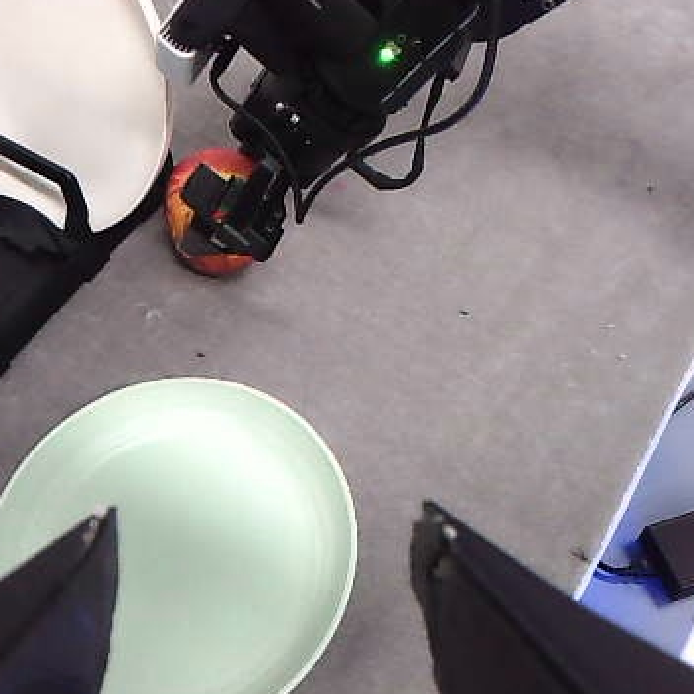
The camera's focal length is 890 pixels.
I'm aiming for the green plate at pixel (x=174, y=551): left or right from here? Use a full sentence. The lateral correction needed for the green plate at pixel (x=174, y=551) is to the left.
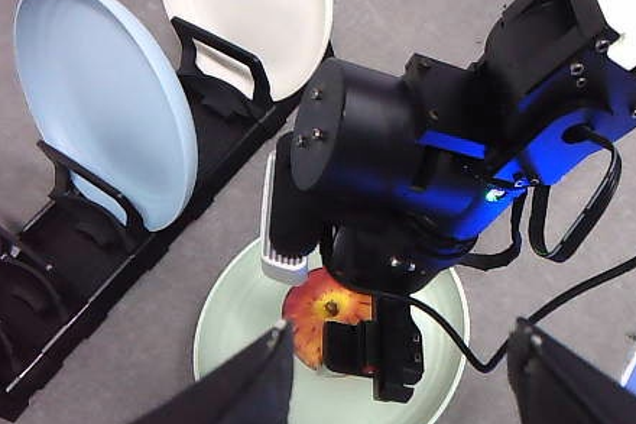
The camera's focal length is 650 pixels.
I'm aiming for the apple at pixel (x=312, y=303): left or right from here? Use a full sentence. The lateral correction needed for the apple at pixel (x=312, y=303) is to the left.
